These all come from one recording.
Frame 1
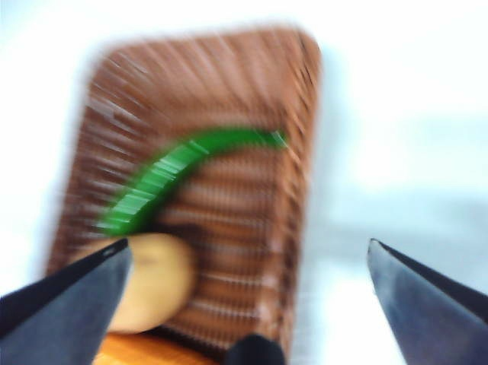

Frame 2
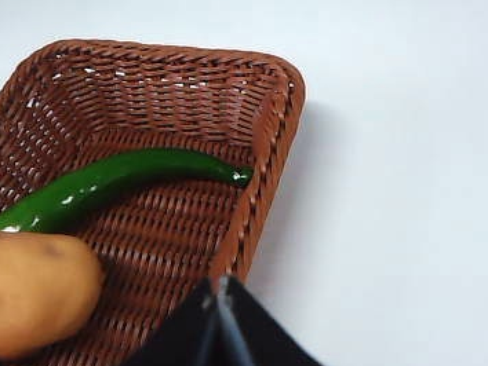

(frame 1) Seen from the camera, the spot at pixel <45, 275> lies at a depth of 25 cm.
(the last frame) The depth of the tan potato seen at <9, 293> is 30 cm.
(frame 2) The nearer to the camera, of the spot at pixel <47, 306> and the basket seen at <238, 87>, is the spot at pixel <47, 306>.
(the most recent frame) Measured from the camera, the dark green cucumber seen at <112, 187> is 37 cm away.
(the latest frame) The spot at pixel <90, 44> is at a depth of 42 cm.
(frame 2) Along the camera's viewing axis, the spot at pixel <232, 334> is 10 cm out.
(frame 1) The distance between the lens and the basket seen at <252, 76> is 26 cm.
